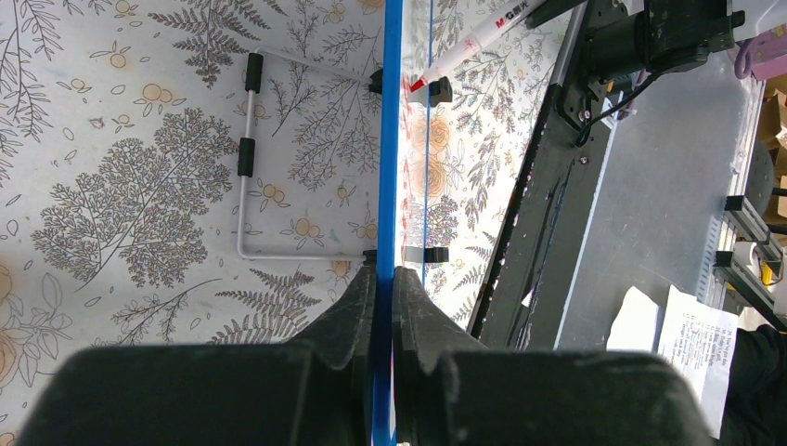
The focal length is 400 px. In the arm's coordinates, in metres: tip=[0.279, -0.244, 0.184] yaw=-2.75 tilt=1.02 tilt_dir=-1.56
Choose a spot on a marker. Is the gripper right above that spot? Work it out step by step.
Marker: at (504, 19)
Where the gripper would land: (272, 259)
Error right in the image ~ 0.050 m
Error up in the image ~ 0.107 m
Image right, in the arm's axes = (cos(yaw), sin(yaw)) = (cos(-2.75), sin(-2.75)) = (-0.924, -0.382)
Image up, in the arm's axes = (-sin(yaw), cos(yaw)) = (0.382, -0.924)
Move = error right * image right + error up * image up = 0.050 * (-0.924, -0.382) + 0.107 * (0.382, -0.924) = (-0.005, -0.118) m
Target = tip + move = (0.279, -0.244) + (-0.005, -0.118) = (0.274, -0.362) m
Length of the move = sqrt((-0.005)**2 + (-0.118)**2) = 0.118 m
Lined up (within 0.02 m)? 0.118 >= 0.02, so no
